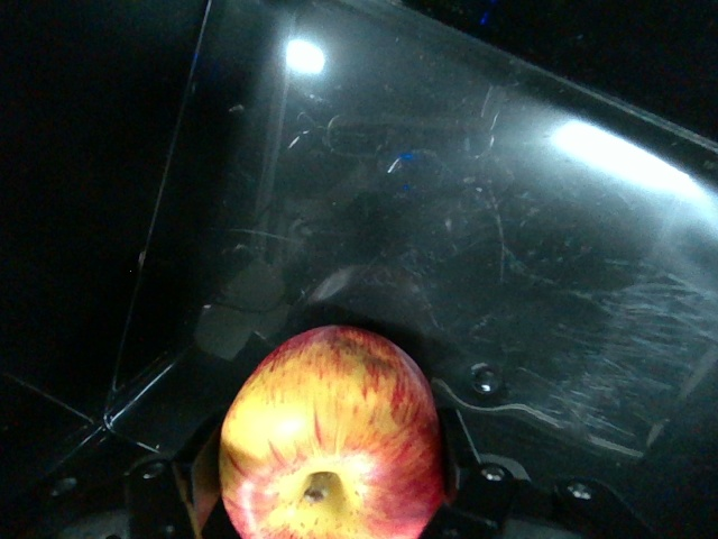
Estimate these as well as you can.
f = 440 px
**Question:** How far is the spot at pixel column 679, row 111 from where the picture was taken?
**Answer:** ~13.8 centimeters

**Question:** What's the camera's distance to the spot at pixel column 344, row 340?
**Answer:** ~13.7 centimeters

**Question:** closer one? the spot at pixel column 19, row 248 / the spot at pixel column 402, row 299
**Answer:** the spot at pixel column 19, row 248

